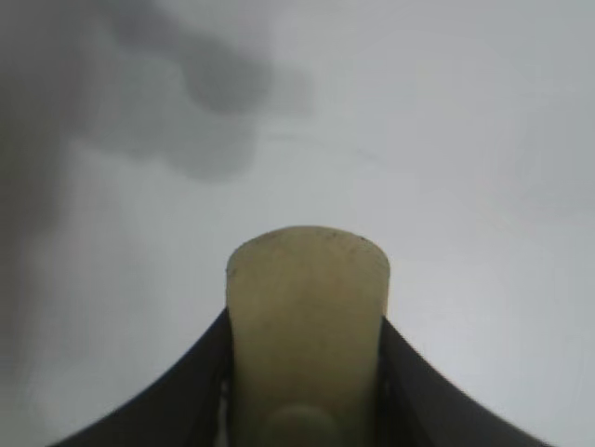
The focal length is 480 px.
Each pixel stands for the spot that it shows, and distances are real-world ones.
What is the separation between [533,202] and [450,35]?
0.109 m

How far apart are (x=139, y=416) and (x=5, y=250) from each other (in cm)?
26.3

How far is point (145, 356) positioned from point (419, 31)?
250mm

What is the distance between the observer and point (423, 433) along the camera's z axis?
0.067 m

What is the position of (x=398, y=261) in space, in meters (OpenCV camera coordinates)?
(0.058, 0.029, 0.284)

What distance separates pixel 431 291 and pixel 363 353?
205mm

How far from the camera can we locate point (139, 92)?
280 millimetres

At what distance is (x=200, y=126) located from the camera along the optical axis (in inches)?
11.07

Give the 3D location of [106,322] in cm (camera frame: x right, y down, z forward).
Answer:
(-11.6, 6.5, 28.7)

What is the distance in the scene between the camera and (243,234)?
0.284 m

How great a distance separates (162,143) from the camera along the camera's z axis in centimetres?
28.2

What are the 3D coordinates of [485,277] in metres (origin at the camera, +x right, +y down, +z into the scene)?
(0.110, 0.038, 0.285)

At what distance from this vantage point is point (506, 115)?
0.280m

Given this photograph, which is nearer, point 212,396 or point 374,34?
point 212,396

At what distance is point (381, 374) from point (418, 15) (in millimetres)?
242

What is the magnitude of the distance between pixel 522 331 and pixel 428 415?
24.5 centimetres

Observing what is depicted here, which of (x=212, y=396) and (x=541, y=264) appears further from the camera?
(x=541, y=264)

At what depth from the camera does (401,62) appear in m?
0.279

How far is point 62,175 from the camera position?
0.283 m

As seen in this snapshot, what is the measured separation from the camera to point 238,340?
0.097m

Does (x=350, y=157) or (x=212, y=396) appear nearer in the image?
(x=212, y=396)
